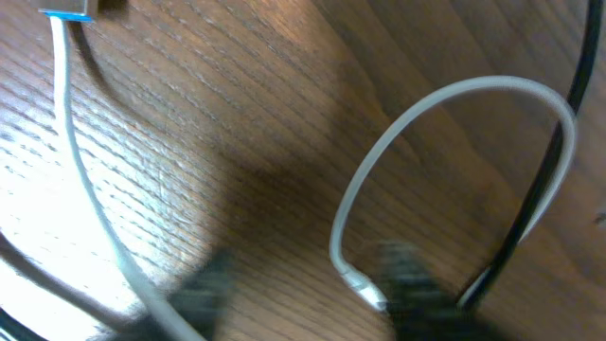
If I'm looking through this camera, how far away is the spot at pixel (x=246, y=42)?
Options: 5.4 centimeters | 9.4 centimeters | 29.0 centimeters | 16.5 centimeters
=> 9.4 centimeters
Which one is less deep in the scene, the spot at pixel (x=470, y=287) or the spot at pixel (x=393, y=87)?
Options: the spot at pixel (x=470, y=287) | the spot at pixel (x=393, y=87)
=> the spot at pixel (x=393, y=87)
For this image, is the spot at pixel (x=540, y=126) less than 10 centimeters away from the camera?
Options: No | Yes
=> No
